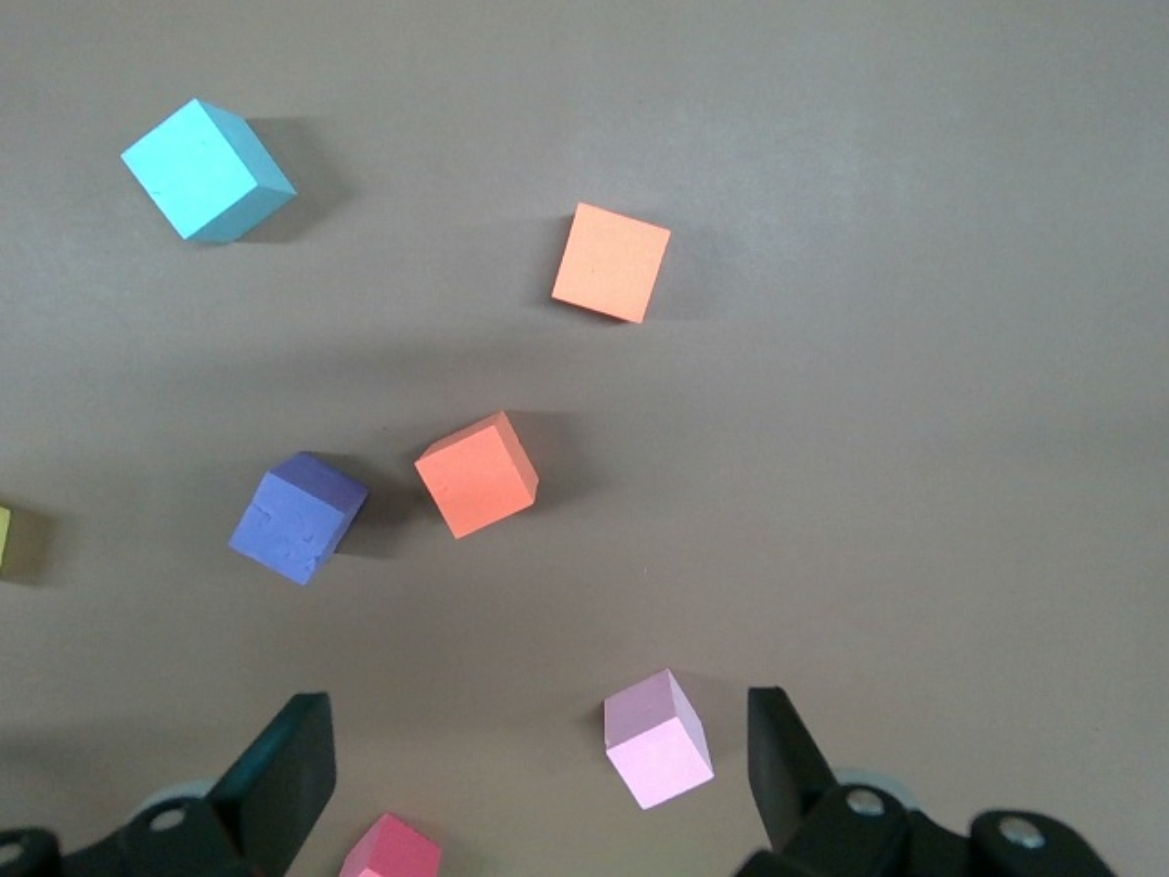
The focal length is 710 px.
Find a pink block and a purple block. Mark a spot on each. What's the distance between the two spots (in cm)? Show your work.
Pink block: pixel (654, 740), depth ≈ 50.8 cm
Purple block: pixel (305, 503), depth ≈ 47.1 cm
Gap in the image plane ≈ 29.4 cm
Depth gap = 50.8 − 47.1 = 3.7 cm
Straight-line distance = √(gap in the image plane² + depth gap²) = √(29.4² + 3.7²) = 29.6 cm
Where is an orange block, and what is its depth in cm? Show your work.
Position in the image: (610, 265)
Edge pixels: (596, 309), (624, 217)
Apparent span = √((624 − 596)² + (309 − 217)²) = 96 px
True span ≈ 5.8 cm
Distance from the camera = focal length × true span ÷ apparent span = 710 × 5.8 ÷ 96 = 42.9 cm
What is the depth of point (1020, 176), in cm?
47.9
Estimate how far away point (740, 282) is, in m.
0.495
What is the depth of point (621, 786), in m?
0.590
